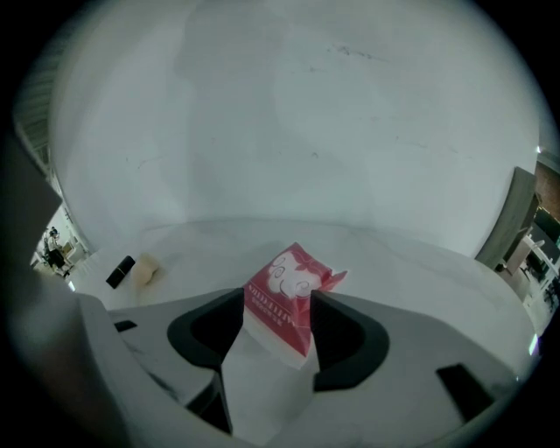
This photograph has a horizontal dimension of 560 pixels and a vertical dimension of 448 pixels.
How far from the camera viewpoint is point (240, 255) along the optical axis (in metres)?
0.194

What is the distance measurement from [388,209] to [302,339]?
0.263 m

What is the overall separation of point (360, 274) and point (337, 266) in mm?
31

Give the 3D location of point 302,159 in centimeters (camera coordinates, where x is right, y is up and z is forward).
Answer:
(3.8, 10.5, 20.3)

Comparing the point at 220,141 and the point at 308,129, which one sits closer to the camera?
the point at 308,129

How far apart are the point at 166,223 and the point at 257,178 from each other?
1.027 ft

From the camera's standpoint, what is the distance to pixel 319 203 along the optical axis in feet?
0.774

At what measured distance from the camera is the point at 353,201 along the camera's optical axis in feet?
0.730

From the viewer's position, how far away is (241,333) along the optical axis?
0.103 metres

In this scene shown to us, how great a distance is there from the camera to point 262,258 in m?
0.185

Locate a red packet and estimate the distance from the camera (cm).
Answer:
(288, 297), 10.6 cm

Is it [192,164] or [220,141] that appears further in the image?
[192,164]

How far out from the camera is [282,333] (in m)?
0.089

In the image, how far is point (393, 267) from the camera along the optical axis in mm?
143

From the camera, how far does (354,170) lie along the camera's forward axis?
196 mm

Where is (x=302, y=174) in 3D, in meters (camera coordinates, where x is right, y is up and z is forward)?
(0.039, 0.083, 0.215)

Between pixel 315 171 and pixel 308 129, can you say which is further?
pixel 315 171

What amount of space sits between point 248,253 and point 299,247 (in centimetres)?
7.9
